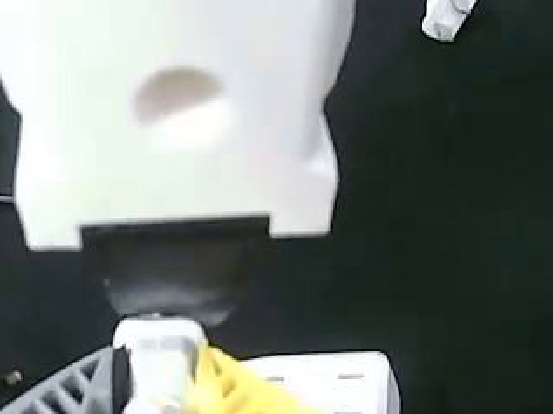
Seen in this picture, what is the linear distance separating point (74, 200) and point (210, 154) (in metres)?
0.019

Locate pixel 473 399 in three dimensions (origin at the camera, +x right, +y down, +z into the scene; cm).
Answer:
(5.5, 5.4, 23.1)

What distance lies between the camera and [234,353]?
25.8 centimetres

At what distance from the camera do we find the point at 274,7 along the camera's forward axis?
8.7 cm

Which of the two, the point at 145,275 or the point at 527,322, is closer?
the point at 145,275

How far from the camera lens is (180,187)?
0.332 feet

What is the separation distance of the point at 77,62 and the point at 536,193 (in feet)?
0.734

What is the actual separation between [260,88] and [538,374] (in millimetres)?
169

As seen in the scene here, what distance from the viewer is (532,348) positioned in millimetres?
239

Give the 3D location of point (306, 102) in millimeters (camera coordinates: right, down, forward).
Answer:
(3, -12, 96)

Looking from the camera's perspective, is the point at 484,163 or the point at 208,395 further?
the point at 484,163

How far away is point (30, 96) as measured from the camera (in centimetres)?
9.1

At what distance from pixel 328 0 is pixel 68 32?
0.029 m

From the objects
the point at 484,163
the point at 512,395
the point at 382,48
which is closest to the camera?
the point at 512,395

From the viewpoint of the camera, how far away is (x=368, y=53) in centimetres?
36.5

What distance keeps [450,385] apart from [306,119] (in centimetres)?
15.8

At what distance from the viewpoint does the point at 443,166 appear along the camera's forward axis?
0.302 metres

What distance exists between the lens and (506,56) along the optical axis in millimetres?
341

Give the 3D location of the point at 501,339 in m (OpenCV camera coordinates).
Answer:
(0.065, 0.039, 0.244)

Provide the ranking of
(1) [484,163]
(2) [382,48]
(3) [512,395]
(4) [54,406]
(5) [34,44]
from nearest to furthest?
(5) [34,44], (4) [54,406], (3) [512,395], (1) [484,163], (2) [382,48]

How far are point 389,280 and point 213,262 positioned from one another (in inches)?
6.37

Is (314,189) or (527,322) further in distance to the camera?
(527,322)

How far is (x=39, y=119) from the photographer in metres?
0.093
